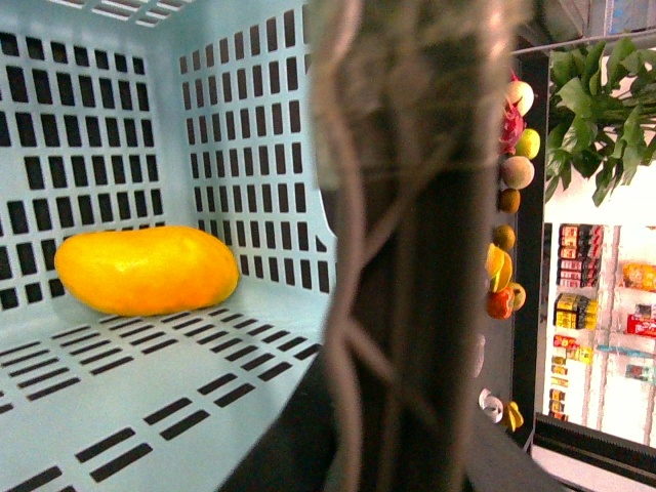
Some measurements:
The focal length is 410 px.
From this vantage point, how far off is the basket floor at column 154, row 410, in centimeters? 20
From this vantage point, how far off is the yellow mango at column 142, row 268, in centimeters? 28
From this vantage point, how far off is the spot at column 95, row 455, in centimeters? 17
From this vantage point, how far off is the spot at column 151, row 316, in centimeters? 29
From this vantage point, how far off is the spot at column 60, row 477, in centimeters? 16
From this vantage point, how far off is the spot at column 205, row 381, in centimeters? 22
